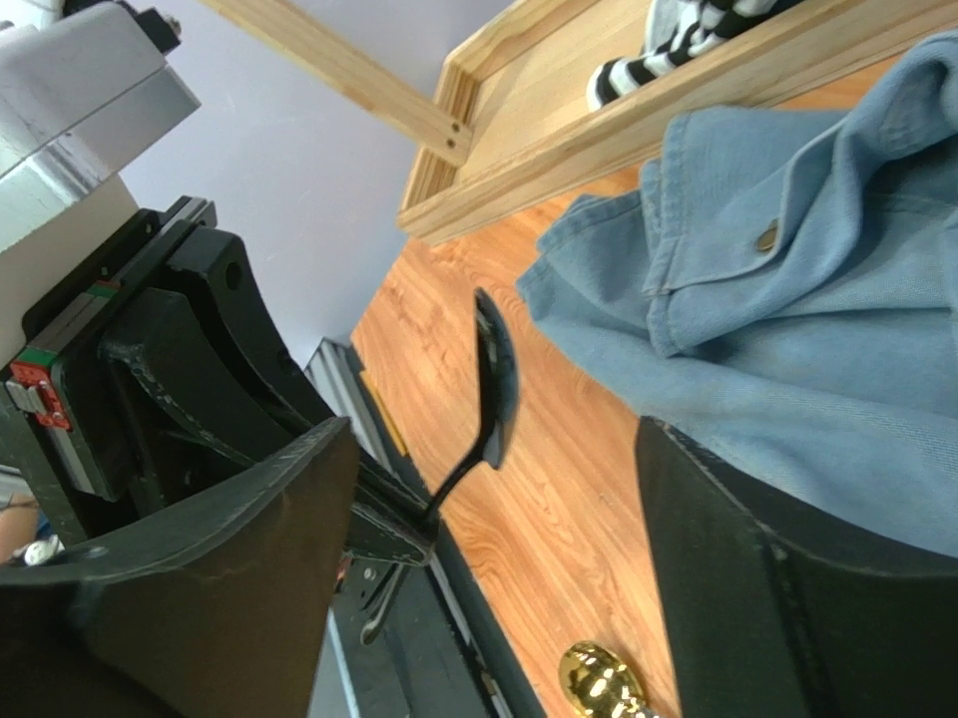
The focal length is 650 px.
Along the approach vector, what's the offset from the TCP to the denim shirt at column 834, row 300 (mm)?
Approx. 138 mm.
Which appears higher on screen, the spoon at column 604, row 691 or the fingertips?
The fingertips.
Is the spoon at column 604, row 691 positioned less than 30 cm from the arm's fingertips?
Yep.
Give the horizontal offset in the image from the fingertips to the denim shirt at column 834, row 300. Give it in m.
0.165 m right.
